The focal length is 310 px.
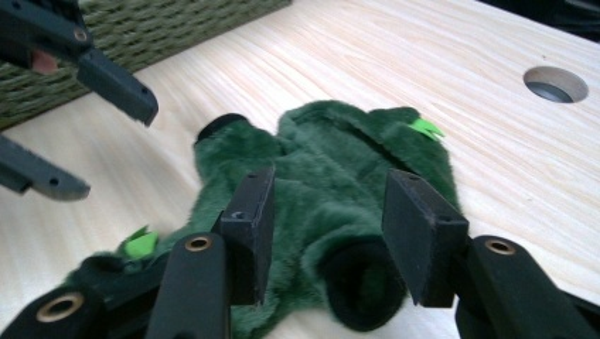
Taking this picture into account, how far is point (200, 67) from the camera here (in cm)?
31.4

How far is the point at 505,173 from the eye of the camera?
22.0 centimetres

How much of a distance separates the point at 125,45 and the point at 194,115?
10.4 cm

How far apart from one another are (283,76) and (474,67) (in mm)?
181

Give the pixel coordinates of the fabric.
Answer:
(340, 163)

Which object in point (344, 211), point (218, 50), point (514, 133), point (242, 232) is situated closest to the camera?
point (242, 232)

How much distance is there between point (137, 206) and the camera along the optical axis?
223 millimetres

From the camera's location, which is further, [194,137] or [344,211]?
[194,137]

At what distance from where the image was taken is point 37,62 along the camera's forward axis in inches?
6.61

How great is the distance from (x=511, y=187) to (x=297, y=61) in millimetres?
215

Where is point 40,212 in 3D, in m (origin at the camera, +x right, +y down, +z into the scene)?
(-0.192, 0.032, 0.226)

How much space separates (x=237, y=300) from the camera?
0.247 ft

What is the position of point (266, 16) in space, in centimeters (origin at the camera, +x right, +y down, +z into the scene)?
(-3.9, -18.2, 36.3)

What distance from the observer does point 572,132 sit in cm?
23.7

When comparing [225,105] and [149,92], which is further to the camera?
[225,105]

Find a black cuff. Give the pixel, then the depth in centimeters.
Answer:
(361, 290), 14.2 centimeters

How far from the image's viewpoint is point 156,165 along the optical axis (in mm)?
244

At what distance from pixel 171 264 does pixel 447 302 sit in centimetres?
6.3

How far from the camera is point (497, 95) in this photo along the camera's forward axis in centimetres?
26.5
